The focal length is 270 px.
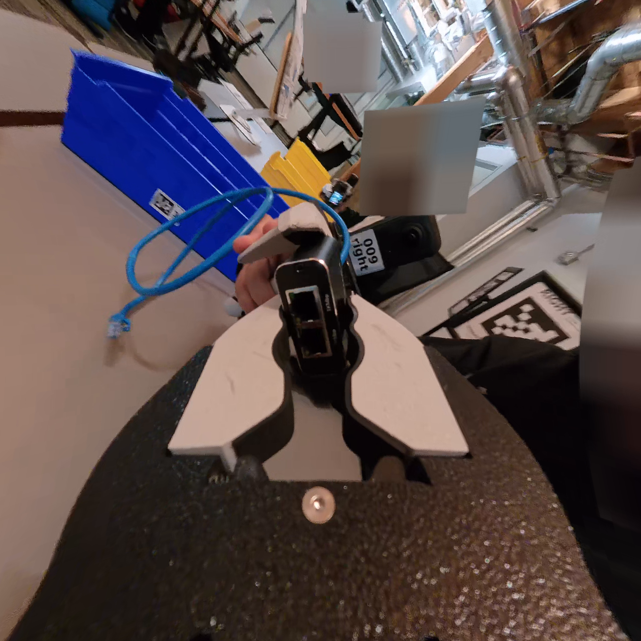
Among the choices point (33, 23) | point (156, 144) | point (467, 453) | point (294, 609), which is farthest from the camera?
point (33, 23)

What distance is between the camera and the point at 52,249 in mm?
253

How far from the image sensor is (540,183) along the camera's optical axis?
3.21m

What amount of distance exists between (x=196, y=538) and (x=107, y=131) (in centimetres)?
44.2

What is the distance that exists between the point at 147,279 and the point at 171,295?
0.03m

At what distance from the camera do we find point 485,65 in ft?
10.53

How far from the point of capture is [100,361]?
0.758 feet

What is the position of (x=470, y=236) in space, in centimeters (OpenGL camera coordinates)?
(217.6, 122.0, -390.8)

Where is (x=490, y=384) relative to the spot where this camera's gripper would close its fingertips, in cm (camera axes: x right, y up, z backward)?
(25.1, -10.5, -25.5)

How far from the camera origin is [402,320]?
402.5cm

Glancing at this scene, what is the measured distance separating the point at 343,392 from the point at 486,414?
37.7 centimetres

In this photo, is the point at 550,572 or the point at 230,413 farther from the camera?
the point at 230,413

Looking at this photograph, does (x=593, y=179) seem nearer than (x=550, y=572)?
No

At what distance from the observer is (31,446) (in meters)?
0.17

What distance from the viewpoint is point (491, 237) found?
3.68 m

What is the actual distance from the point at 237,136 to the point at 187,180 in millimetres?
786

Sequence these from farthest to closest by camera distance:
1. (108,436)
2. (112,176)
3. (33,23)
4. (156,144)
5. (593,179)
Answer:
(593,179)
(33,23)
(112,176)
(156,144)
(108,436)

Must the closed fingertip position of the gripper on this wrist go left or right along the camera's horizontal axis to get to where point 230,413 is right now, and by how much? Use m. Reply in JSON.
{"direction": "left", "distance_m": 0.023}

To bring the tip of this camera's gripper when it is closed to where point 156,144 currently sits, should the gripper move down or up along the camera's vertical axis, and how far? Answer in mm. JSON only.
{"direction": "up", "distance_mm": 199}

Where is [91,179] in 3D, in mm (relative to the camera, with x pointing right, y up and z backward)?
(-287, 177, -337)

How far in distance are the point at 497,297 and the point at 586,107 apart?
2884 millimetres

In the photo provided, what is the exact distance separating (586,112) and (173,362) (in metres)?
3.74

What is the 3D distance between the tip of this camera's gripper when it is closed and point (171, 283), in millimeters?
98

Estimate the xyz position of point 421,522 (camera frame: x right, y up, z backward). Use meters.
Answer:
(0.018, -0.035, -0.047)

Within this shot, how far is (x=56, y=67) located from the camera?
40.7cm

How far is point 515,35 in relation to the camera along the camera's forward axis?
2.59 m

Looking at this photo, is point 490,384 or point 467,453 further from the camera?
point 490,384
